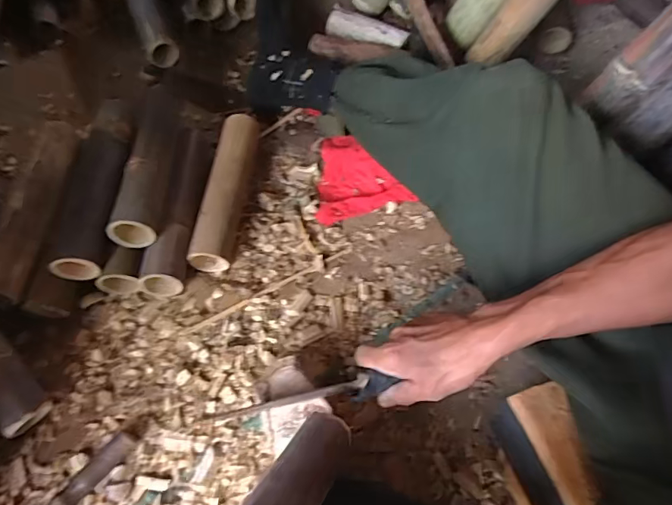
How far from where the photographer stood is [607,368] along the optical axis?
16.67 inches

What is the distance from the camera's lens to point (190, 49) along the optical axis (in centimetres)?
86.8

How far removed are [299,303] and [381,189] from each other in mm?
215

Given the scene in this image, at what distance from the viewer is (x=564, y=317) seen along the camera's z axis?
0.41 meters

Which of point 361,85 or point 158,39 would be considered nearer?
point 361,85

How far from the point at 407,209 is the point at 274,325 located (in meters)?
0.27

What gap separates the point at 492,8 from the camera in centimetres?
75.3

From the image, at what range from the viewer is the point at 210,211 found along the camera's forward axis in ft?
2.06

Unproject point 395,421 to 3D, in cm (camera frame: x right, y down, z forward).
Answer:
(7.1, 20.4, 56.4)

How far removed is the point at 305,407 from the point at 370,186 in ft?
1.12

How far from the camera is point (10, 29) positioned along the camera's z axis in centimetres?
80.4

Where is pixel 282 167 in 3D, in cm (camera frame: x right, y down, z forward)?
(-8.9, -13.8, 74.7)

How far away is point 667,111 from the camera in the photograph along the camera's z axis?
1.876ft

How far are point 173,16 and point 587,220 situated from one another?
78.9cm

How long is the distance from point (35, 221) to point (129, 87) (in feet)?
1.22

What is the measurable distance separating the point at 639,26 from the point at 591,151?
26.62 inches

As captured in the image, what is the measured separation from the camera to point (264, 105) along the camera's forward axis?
2.560ft

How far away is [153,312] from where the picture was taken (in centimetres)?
60.5

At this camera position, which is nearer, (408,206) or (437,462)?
(437,462)

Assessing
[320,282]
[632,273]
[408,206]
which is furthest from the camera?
[408,206]

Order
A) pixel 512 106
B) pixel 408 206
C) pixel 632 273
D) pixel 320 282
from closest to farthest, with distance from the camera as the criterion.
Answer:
pixel 632 273, pixel 512 106, pixel 320 282, pixel 408 206

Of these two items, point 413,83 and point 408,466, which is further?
point 413,83

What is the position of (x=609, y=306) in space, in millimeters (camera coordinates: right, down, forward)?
(231, 46, 403)
